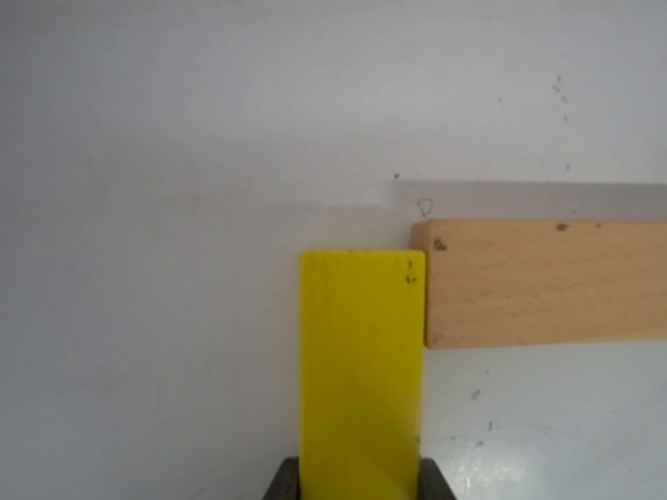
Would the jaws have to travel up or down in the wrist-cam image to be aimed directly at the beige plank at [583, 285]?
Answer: up
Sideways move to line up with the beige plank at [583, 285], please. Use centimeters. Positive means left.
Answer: -5.5
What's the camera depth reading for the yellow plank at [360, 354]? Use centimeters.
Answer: 7.9
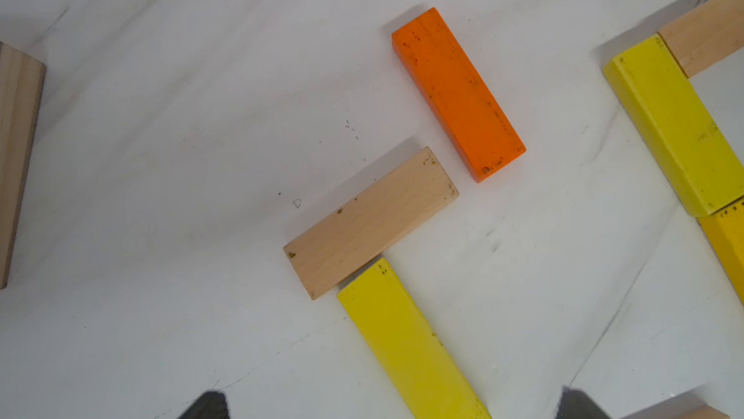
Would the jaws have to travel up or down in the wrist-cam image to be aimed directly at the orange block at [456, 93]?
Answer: up
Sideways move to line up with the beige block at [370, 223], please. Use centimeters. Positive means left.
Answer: 1.2
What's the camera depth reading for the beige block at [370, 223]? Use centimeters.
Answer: 21.3
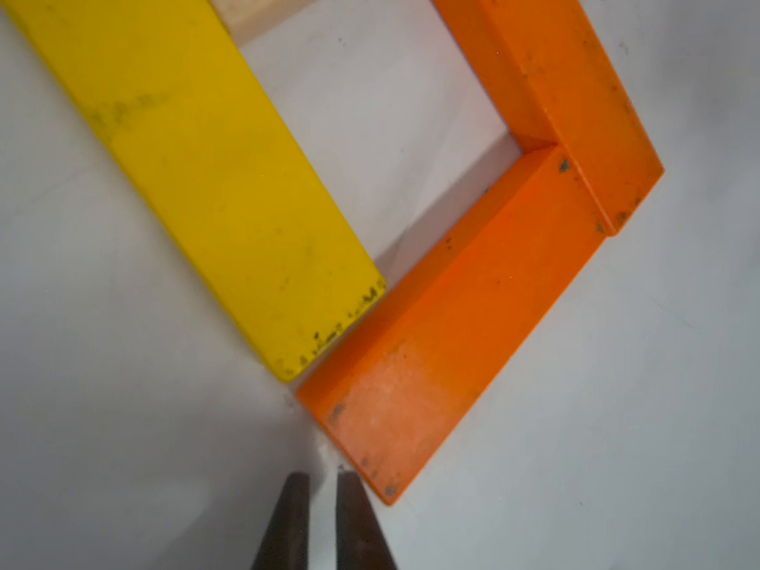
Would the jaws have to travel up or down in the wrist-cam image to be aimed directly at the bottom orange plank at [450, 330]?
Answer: up
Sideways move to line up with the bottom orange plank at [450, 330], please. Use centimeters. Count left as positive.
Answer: -2.8
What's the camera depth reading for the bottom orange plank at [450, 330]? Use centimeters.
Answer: 10.0
